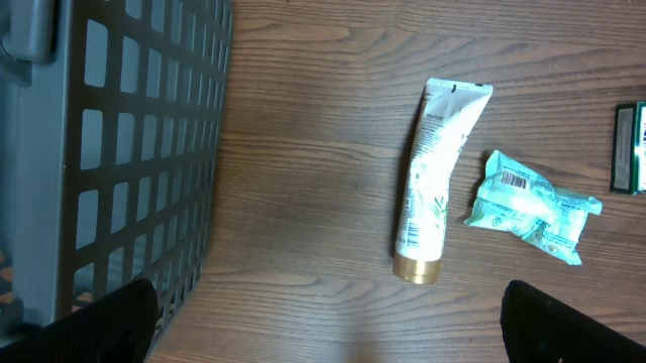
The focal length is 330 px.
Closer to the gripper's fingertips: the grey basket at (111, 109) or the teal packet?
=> grey basket
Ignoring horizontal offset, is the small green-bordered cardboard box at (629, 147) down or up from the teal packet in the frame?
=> up
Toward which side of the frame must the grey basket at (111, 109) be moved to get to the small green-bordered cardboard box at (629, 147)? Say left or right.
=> right
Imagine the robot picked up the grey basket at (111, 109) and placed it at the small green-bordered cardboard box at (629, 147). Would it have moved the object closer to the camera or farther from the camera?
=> farther
